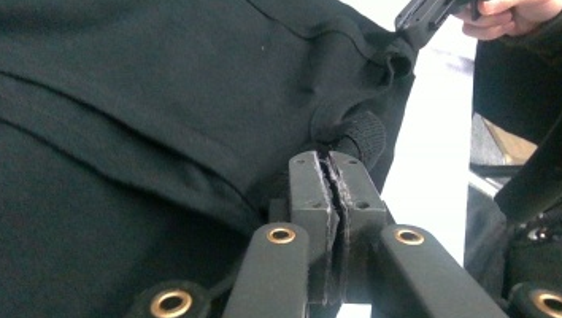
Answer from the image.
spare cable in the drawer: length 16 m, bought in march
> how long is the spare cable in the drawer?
the spare cable is 16 m long.
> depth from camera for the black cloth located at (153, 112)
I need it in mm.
About 180 mm.
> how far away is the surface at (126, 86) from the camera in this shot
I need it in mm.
About 186 mm.
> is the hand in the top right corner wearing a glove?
no, it's bare
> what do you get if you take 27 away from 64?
64 minus 27 is 37.
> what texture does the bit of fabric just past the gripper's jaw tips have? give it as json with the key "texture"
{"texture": "ribbed"}
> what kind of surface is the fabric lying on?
it's lying on a plain, bright white surface, probably a tabletop.
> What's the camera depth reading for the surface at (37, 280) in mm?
About 123 mm.
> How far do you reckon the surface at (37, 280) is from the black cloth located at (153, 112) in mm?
About 90 mm.
